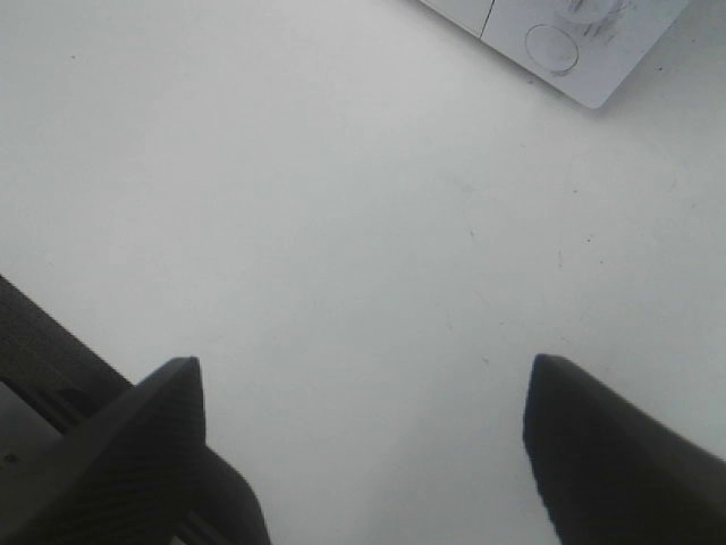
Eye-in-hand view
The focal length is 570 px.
From which side should air be blown at the round button at (550,48) to move it away from the photo's middle, left or right?
left
Which half of the frame is the worse place to drop a tool that must not touch the round button at (550,48), left or right?
right
